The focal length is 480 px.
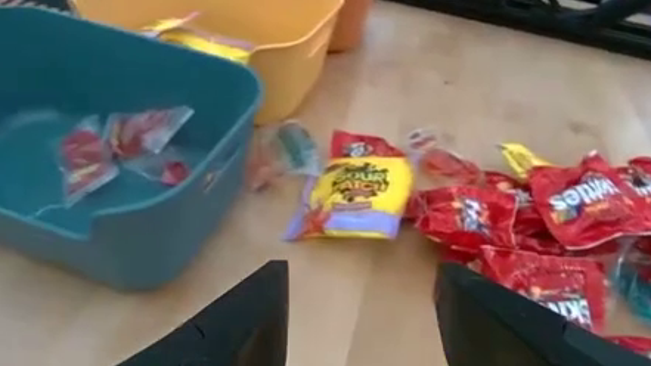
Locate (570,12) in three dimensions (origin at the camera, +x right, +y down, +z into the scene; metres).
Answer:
(0.315, -0.219, 0.614)

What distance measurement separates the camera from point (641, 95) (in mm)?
526

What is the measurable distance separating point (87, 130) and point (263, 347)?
0.312 metres

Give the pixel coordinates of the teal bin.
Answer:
[170, 177]

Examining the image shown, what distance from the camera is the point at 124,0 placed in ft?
1.400

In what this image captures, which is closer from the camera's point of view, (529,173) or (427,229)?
(427,229)

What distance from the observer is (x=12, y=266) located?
0.861ft

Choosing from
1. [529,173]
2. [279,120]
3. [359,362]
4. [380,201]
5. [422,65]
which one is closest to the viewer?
[359,362]

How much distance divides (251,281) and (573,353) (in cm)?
5.5

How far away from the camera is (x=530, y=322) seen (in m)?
0.072

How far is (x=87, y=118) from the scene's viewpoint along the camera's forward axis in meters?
0.349

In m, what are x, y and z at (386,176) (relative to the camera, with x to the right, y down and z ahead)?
(0.040, -0.004, 0.320)

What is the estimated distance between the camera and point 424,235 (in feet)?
1.054

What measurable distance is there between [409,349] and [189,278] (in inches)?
5.09

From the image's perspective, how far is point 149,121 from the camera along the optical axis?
32.4 cm

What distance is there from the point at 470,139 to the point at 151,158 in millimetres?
261

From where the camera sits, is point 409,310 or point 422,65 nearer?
point 409,310

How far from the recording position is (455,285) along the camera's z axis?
0.099 metres
